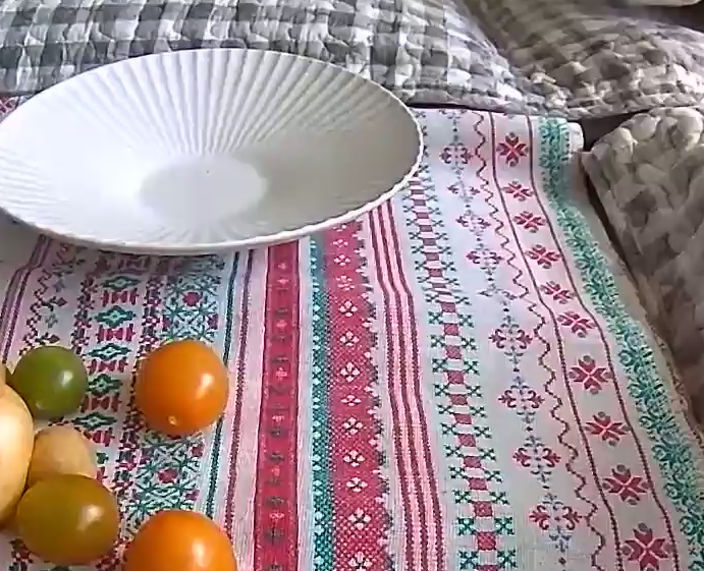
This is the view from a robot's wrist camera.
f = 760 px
What's the z-distance of the spot at pixel (x=165, y=530) from the camera?
Approximately 19.5 cm.
What's the z-distance of the spot at pixel (x=680, y=229) from the camera?
Approximately 36.1 cm.
What's the z-distance of the spot at pixel (x=333, y=309) from the camera?
Approximately 30.5 cm.
What's the z-distance of the spot at pixel (x=114, y=198) from the camera?
Approximately 36.0 cm.
What's the z-distance of the spot at pixel (x=630, y=309) from the camera?
Approximately 33.5 cm.
What's the z-distance of the spot at pixel (x=289, y=43) from the camera?
Approximately 45.6 cm.
Between the spot at pixel (x=630, y=309) and the spot at pixel (x=680, y=229), how far is it?
Approximately 6.1 cm.
How far away does the spot at pixel (x=165, y=41) sit from the point where this was shot?
Approximately 45.8 cm.
